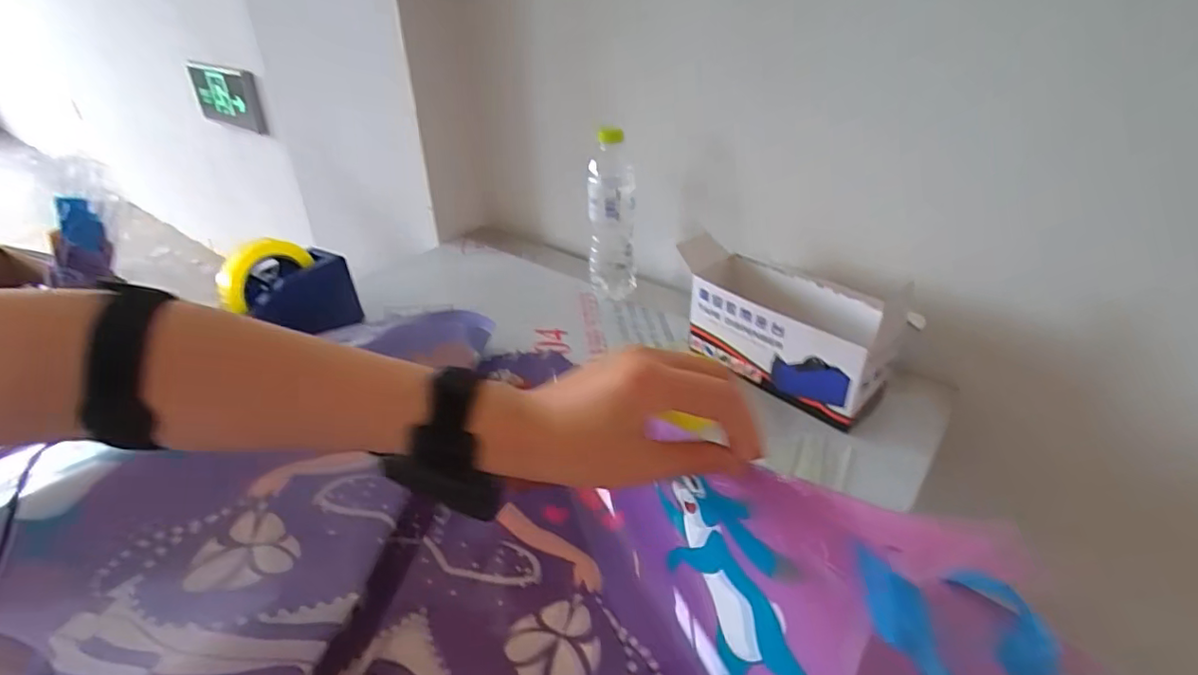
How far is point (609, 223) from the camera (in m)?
0.724
